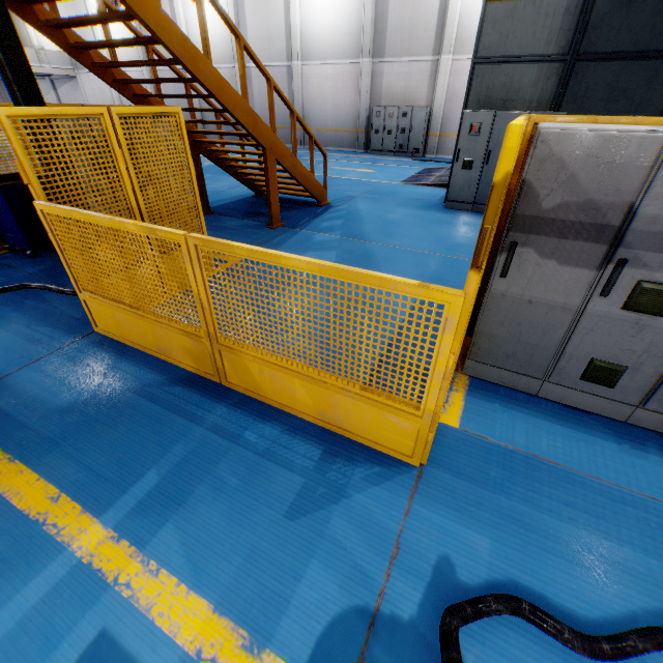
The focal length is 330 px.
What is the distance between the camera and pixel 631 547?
211 cm

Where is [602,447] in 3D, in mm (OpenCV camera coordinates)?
(2234, 953, 2734)

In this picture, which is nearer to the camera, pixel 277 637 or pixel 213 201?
pixel 277 637

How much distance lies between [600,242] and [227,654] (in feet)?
11.2

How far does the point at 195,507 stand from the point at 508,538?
82.5 inches

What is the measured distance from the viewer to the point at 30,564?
200 centimetres

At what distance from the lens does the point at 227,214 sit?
8180mm

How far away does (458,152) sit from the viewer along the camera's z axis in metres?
8.12

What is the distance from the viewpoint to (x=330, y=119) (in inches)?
742

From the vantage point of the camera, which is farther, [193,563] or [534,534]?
[534,534]

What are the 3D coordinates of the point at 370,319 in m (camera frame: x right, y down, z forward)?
(0.50, -0.15, 4.30)

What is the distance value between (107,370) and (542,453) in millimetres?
4145

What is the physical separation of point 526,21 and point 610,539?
954 centimetres

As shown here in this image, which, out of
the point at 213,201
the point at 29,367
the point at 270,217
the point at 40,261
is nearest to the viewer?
the point at 29,367

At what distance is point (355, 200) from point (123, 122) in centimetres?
672

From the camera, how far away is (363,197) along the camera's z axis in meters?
9.86

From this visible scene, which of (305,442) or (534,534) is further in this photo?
(305,442)

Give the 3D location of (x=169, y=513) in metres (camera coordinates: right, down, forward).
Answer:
(-1.10, 1.24, 2.26)

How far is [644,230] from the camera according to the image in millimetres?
2217

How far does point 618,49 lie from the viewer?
661 centimetres

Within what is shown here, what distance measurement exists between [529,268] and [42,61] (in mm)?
35965

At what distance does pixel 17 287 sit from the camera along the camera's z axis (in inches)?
190

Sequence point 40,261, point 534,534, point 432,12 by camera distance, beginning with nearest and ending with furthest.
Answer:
point 534,534 → point 40,261 → point 432,12
